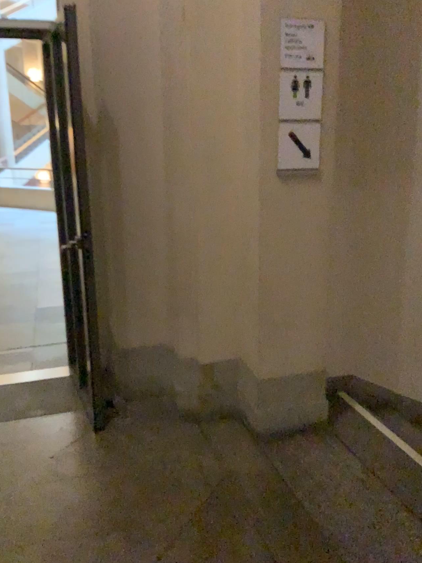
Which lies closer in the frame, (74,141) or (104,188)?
(74,141)

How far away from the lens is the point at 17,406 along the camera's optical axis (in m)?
3.17

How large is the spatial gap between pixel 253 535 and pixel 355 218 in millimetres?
1816

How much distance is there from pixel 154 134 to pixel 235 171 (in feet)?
1.79

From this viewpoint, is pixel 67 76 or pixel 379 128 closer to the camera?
pixel 67 76

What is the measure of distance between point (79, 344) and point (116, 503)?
110 cm

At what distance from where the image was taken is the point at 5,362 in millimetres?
3805

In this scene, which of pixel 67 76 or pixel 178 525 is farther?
pixel 67 76

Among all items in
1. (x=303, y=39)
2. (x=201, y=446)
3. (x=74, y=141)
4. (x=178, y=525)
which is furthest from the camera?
(x=201, y=446)

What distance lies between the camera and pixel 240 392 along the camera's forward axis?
285 cm

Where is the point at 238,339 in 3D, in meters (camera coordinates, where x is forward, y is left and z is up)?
(2.91, -0.15, -0.32)

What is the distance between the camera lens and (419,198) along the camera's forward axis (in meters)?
3.17

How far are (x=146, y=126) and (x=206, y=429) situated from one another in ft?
5.49

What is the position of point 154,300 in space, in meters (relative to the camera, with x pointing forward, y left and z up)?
(3.15, 0.34, -0.11)

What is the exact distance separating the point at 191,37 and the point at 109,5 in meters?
0.50

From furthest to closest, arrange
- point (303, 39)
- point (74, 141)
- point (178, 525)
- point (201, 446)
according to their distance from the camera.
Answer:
point (201, 446)
point (74, 141)
point (303, 39)
point (178, 525)

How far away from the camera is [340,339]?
3.25 m

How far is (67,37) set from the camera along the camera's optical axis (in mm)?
2408

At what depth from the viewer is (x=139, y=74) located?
281cm

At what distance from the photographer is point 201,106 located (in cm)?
261

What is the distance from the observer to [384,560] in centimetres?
197

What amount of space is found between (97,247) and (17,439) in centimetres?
110

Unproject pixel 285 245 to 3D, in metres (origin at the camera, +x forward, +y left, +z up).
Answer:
(2.58, -0.36, 0.17)
